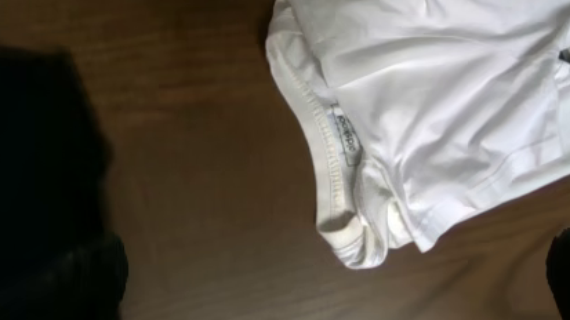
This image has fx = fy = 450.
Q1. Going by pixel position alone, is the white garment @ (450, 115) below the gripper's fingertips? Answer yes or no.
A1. No.

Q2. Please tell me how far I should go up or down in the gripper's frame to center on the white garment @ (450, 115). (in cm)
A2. Down by 11.1 cm.

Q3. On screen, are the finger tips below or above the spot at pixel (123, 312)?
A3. Above.

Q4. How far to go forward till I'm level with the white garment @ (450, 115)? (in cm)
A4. 26.4 cm.

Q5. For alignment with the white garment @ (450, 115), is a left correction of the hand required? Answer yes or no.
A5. No.

